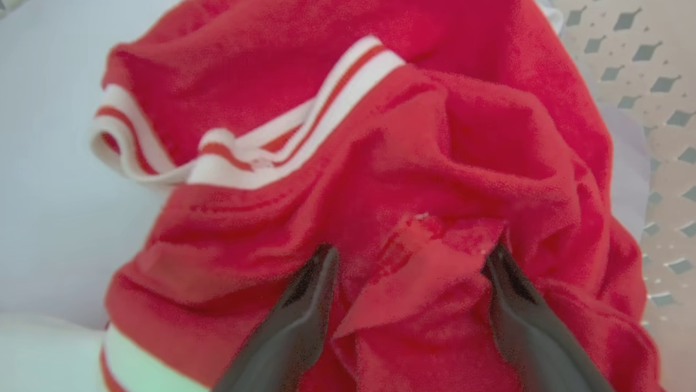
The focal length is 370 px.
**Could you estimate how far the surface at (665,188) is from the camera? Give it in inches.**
Roughly 4.3 in from the viewpoint.

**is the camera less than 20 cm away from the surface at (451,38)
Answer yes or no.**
Yes.

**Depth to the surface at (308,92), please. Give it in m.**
About 0.122 m.

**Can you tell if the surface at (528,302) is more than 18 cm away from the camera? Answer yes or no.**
No.

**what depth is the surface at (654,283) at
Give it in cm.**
It's roughly 10.1 cm from the lens.

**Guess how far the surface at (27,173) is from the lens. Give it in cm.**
Roughly 14.2 cm from the viewpoint.

